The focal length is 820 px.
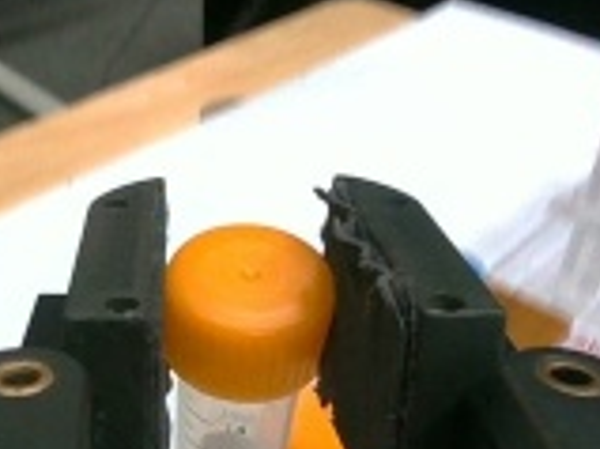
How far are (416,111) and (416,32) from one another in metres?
0.128

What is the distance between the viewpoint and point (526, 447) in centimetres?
6.8

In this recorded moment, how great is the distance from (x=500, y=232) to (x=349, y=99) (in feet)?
0.497

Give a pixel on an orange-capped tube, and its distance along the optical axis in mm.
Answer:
(239, 394), 94 mm

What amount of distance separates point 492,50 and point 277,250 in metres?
0.555

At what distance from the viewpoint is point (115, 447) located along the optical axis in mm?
76

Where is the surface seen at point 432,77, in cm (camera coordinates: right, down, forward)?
(8.7, -10.0, 57.8)

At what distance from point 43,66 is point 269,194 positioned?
1.655m

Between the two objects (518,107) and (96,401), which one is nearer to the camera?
(96,401)

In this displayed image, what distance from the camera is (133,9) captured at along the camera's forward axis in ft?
7.461

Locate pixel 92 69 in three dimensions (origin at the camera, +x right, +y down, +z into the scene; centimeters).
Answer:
(-50.6, -37.7, 194.5)

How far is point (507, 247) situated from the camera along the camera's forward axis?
422mm

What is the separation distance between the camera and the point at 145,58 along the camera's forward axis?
2023 mm

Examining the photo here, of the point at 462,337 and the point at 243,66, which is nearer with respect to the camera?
the point at 462,337

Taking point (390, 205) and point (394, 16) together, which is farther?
point (394, 16)

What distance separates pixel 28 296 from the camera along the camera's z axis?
352mm

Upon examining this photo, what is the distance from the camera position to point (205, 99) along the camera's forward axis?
56.5 centimetres

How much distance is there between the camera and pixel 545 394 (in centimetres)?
7.1
